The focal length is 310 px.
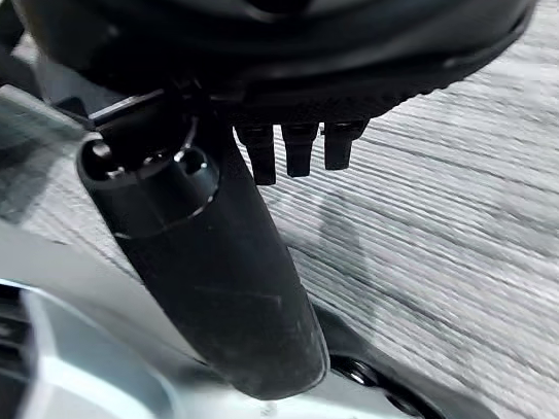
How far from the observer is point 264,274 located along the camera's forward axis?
7.7 cm

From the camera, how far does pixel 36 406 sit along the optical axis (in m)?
0.06

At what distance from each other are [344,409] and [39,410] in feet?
0.40

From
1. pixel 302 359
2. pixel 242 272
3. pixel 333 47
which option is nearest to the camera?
pixel 333 47

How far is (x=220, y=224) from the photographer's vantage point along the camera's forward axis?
0.212 ft

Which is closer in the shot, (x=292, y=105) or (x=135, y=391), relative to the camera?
(x=292, y=105)

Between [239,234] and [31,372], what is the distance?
0.06m

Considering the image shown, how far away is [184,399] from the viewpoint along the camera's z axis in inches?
4.22

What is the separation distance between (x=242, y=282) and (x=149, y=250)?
0.89 inches

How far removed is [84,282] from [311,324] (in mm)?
75

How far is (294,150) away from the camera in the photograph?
4.93 inches

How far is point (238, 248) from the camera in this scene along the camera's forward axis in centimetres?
6.9

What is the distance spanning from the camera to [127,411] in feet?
0.45

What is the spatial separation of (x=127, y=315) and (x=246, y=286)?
52 mm

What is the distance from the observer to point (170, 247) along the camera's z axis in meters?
0.06

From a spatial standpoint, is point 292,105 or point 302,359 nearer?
point 292,105

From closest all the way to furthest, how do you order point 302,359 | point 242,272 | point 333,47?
point 333,47
point 242,272
point 302,359

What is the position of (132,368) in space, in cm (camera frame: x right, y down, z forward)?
(-4.7, 5.1, 9.7)

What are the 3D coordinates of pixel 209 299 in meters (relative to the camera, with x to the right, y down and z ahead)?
(-0.016, 0.021, 0.072)

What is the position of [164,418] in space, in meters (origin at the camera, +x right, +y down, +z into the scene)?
(-0.037, 0.067, 0.099)

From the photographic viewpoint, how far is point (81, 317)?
0.08m

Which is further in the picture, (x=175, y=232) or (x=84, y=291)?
(x=84, y=291)

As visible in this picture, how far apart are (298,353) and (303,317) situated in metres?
0.01
